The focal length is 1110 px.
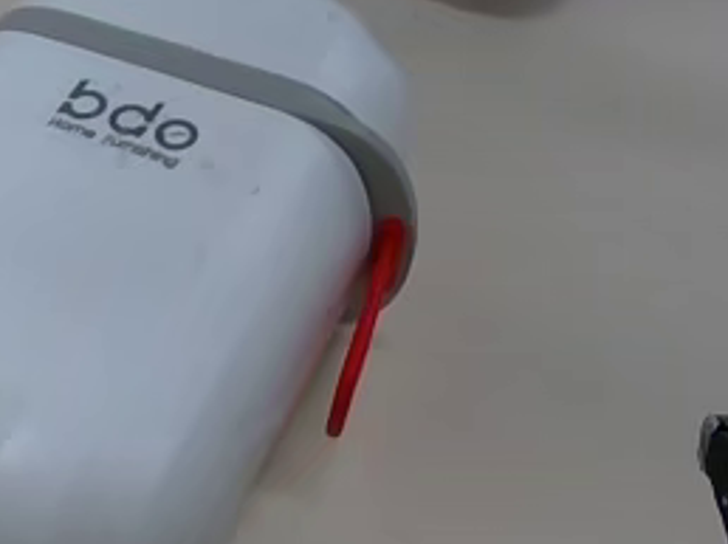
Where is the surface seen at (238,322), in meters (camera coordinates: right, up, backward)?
(-0.015, -0.006, -0.133)

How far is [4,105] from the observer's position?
5.97 inches

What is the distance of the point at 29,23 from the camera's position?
0.167 m

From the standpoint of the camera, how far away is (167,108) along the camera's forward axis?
154 mm

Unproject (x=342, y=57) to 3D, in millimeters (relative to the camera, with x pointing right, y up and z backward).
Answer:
(-4, 31, -170)

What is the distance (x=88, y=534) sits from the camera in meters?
0.115

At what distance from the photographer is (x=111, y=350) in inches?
4.92

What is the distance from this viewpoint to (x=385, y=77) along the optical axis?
0.176m

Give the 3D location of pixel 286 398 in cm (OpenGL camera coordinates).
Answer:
(-1.0, -1.7, -14.3)

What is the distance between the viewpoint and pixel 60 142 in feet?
0.483

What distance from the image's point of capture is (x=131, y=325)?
0.420 ft

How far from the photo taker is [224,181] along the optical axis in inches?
5.73
